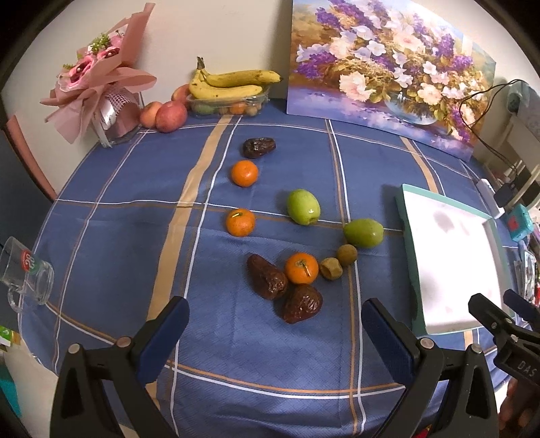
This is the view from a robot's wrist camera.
### Assuming the lone date seen at [259, 147] and the dark wrinkled date seen at [301, 303] were identical in real size, which would cover fewer pixels, the lone date seen at [259, 147] or the dark wrinkled date seen at [301, 303]?
the lone date

### Would the lone date seen at [259, 147] need a longer hook than the orange seen at [301, 268] to pull it in to the camera?
yes

### To hide the green fruit seen at [363, 232], which half of the photo should you cover, the left or right?
right

